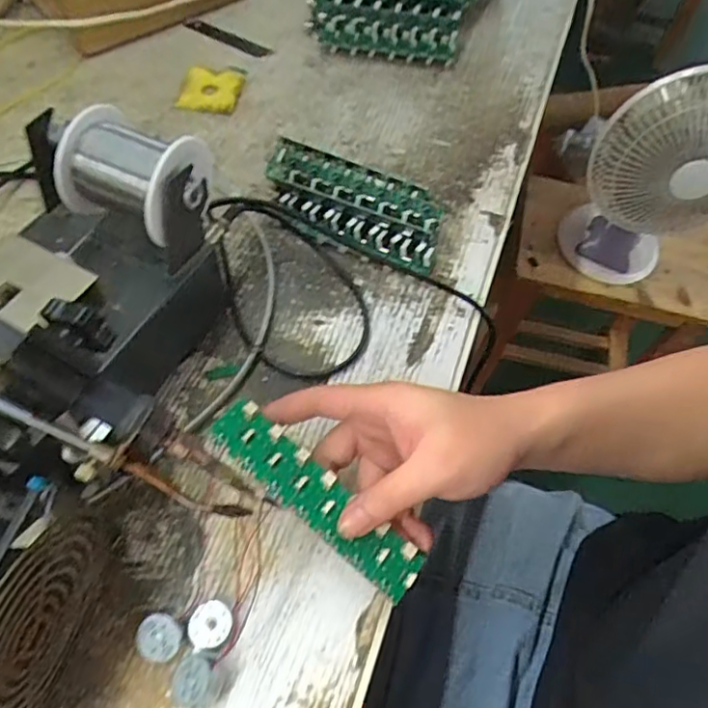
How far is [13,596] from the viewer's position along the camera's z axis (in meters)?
0.244

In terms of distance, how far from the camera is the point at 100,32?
21.94 inches

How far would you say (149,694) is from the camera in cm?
31.2

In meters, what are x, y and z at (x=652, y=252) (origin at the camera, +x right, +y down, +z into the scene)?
(0.417, -0.142, 0.818)

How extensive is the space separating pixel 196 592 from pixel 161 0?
1.825ft

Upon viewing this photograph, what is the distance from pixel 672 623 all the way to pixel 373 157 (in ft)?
1.347

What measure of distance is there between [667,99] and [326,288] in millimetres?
473

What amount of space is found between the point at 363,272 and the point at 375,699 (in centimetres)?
34.7

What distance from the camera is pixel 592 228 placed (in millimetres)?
844

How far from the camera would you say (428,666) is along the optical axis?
18.73 inches

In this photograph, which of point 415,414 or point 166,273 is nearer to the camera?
point 415,414

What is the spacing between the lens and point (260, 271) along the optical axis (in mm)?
452

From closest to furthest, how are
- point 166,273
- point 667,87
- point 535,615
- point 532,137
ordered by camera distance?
point 166,273 → point 535,615 → point 532,137 → point 667,87

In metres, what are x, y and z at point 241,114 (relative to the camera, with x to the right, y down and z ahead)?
(-0.105, -0.224, 0.548)

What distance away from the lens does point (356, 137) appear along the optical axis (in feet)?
1.762

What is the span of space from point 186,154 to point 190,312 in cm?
11.4

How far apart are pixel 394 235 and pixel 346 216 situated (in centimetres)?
4.1

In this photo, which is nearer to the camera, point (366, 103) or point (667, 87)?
point (366, 103)

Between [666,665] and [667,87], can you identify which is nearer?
[666,665]

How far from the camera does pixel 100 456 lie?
0.831 feet

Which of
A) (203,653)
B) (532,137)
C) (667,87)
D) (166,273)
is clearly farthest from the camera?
(667,87)

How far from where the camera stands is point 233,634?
1.044ft

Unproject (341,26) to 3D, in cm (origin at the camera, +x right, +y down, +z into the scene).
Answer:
(-1.2, -32.4, 57.9)
